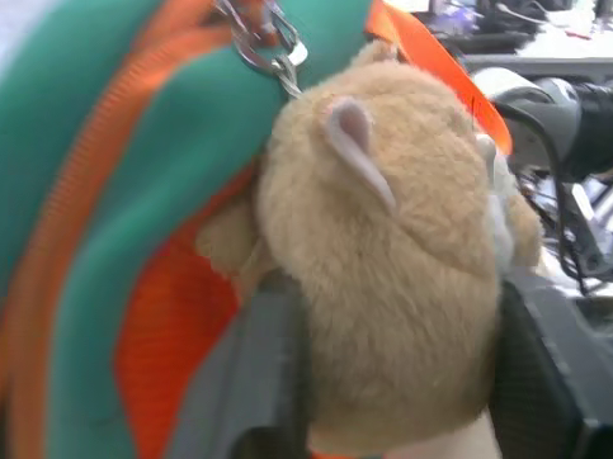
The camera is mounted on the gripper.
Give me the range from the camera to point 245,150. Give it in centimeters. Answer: 9.2 cm
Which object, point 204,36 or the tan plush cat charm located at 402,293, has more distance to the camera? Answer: point 204,36
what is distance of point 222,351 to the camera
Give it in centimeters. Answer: 7.2 cm
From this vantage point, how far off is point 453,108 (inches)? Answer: 3.7 in
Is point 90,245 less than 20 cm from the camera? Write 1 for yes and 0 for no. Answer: 1
